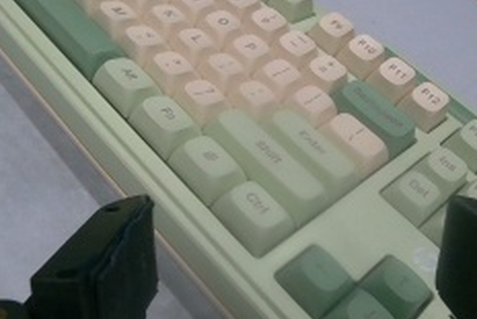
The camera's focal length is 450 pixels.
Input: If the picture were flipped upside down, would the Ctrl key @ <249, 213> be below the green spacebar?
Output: no
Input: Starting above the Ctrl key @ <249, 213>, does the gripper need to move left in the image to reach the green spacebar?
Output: yes
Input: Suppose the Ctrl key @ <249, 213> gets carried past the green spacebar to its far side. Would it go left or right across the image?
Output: left
